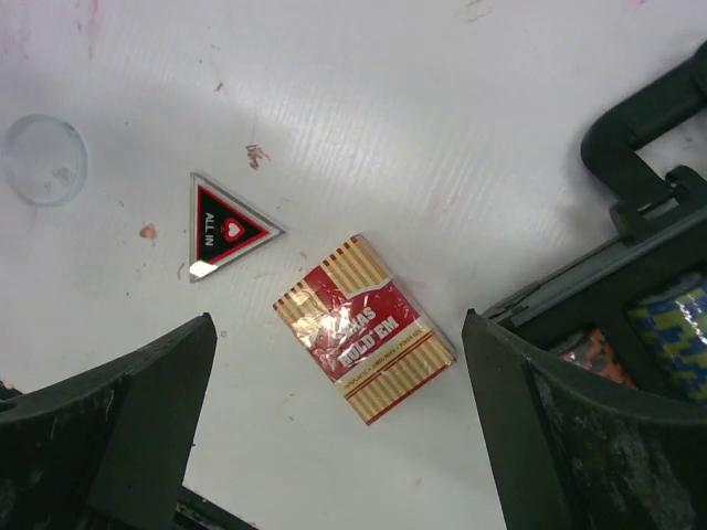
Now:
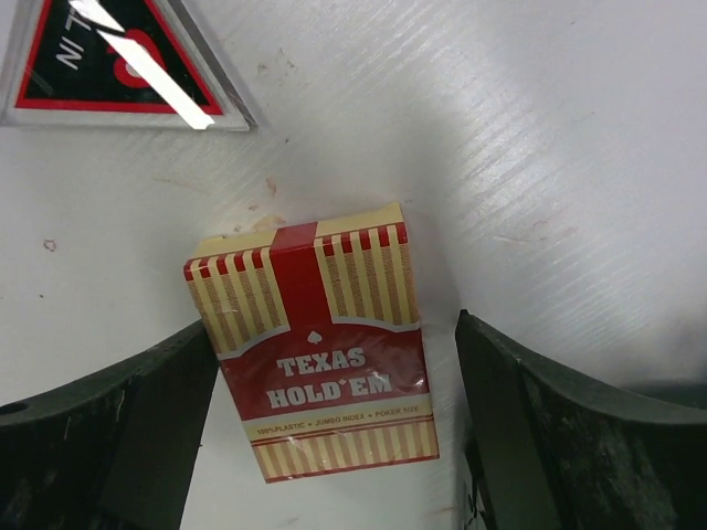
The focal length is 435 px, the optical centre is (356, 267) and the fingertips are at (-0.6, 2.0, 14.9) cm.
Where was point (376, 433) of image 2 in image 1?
[408, 358]
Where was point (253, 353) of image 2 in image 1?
[321, 336]
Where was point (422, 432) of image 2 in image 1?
[433, 345]
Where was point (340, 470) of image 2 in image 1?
[404, 397]
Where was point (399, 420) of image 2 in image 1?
[415, 343]
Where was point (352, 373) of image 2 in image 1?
[373, 324]
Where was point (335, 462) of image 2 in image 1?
[397, 391]
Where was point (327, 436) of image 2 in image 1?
[383, 374]
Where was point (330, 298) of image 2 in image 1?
[340, 287]
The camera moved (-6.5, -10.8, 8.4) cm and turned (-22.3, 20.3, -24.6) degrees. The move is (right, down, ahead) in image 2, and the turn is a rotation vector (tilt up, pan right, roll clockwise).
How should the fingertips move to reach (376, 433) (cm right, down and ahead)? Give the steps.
In image 1: (408, 358)
Lens distortion: small
With the camera's turn undone = (408, 358) rotated by (22.3, -20.3, 24.6) degrees = (248, 170)
Shift in y = 170 - 433 = -263 px
Pixels from centre = 170 - 267 = -97 px
Depth = (focal length × move down - pixels from centre × move ahead) / shift = (435 × (-10.8) - (-97) × 8.4) / (-263) = (-4698 - (-814.8)) / (-263) = -3883.2 / (-263) = 14.8 cm
Right of the camera = (x - centre x) × depth / focal length = (376 - 356) × 14.8 / 435 = 0.7 cm
Down from the camera = (y - centre y) × depth / focal length = (433 - 267) × 14.8 / 435 = 5.6 cm
From the fingertips = (right, down, depth) - fingertips = (0.7, 5.6, 14.8) - (-0.6, 2.0, 14.9) = (1.3, 3.6, -0.1) cm
Between the fingers? no
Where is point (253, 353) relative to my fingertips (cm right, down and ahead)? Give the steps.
In image 1: (321, 336)
Lens distortion: small
With the camera's turn undone = (321, 336) rotated by (22.3, -20.3, 24.6) degrees = (163, 105)
Shift in y = 105 - 353 = -248 px
Pixels from centre = 105 - 267 = -162 px
Depth = (focal length × move down - pixels from centre × move ahead) / shift = (435 × (-10.8) - (-162) × 8.4) / (-248) = (-4698 - (-1360.8)) / (-248) = -3337.2 / (-248) = 13.5 cm
Right of the camera = (x - centre x) × depth / focal length = (253 - 356) × 13.5 / 435 = -3.2 cm
Down from the camera = (y - centre y) × depth / focal length = (353 - 267) × 13.5 / 435 = 2.7 cm
From the fingertips = (right, down, depth) - fingertips = (-3.2, 2.7, 13.5) - (-0.6, 2.0, 14.9) = (-2.6, 0.7, -1.4) cm
Between the fingers? maybe
